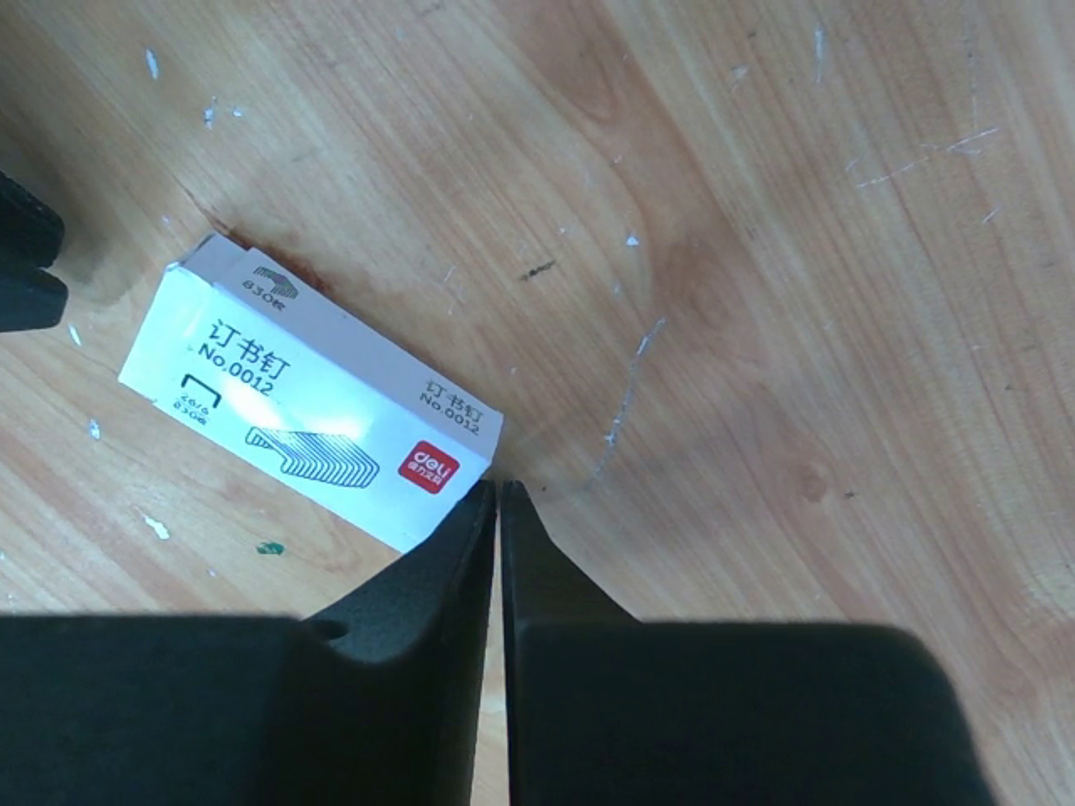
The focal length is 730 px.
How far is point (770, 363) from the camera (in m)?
0.14
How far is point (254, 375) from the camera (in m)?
0.12
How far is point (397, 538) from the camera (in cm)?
13.3
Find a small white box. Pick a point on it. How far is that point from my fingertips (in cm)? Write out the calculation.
Where the fingertips would meet: pixel (496, 494), depth ≈ 14.9 cm
Small white box: pixel (277, 376), depth ≈ 12.0 cm
Forward = object depth − fingertip depth = 12.0 − 14.9 = -2.9 cm
Right of the fingertips ≈ -3.5 cm
Down from the fingertips ≈ -2.3 cm
Distance = √(forward² + right² + down²) = √((-2.9)² + (-3.5)² + (-2.3)²) = 5.1 cm
